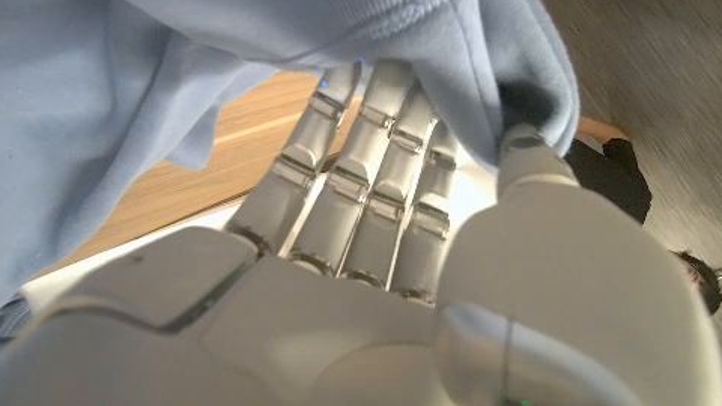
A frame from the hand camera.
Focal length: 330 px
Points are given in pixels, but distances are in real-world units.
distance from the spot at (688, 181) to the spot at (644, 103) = 32.0cm
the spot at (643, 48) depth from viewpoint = 111.1cm
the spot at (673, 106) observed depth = 111.6cm
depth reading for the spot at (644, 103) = 117.0cm
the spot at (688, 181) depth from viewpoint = 117.1cm
